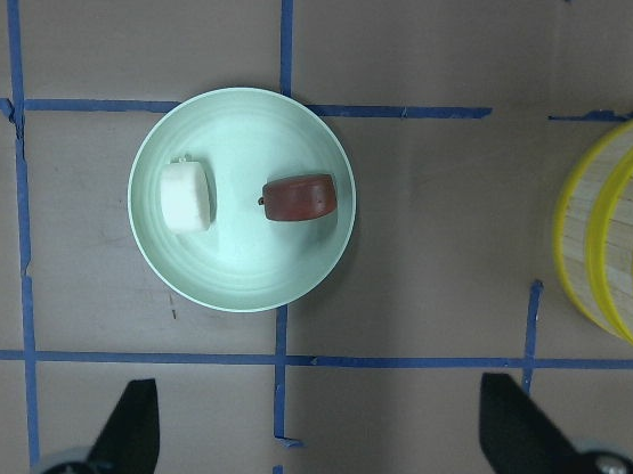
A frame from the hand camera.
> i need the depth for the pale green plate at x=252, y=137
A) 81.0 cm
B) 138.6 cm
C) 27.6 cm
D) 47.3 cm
D
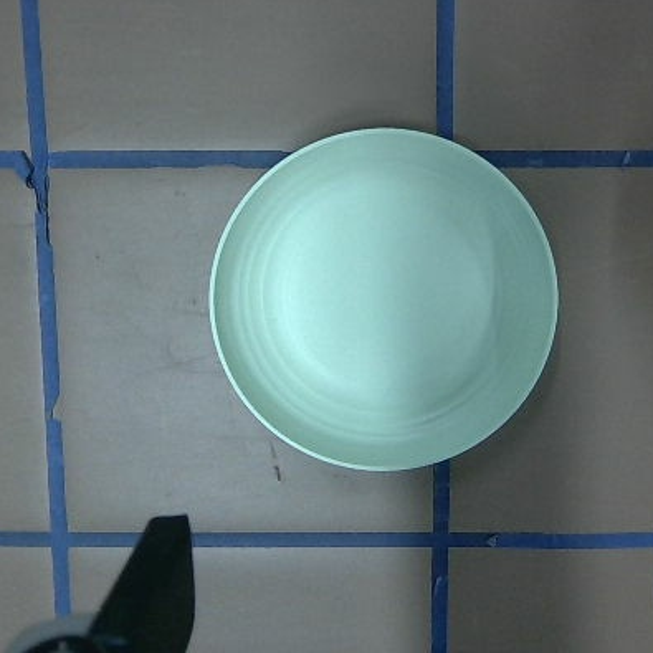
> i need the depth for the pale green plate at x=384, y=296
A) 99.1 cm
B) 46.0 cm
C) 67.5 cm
B
